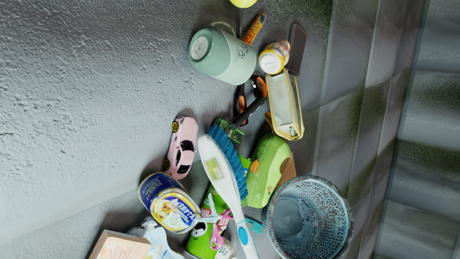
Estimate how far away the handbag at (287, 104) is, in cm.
84.1
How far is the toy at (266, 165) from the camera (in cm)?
83.6
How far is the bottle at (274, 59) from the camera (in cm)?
78.5
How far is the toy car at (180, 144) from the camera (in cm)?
61.7
